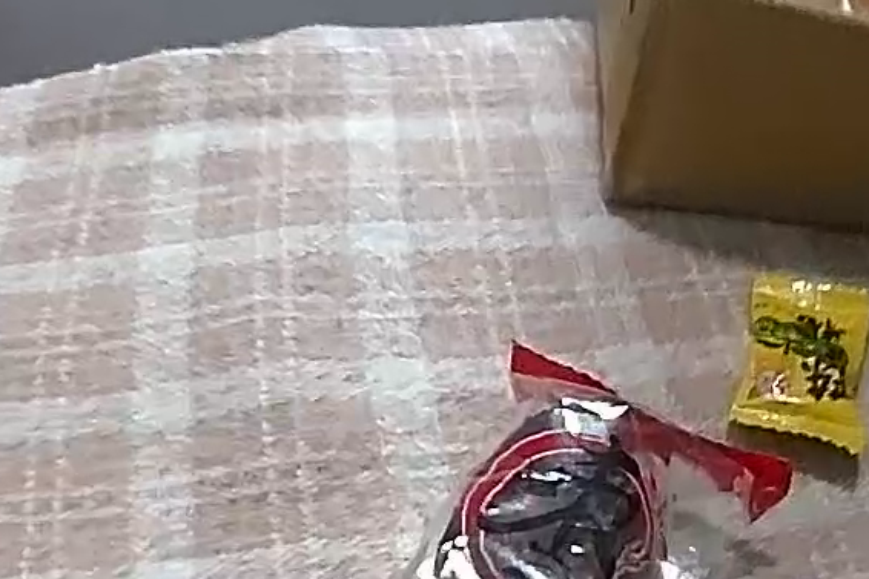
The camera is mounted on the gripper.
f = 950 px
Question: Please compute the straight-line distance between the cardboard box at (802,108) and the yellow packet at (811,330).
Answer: roughly 4.8 cm

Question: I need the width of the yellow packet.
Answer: roughly 2.5 cm

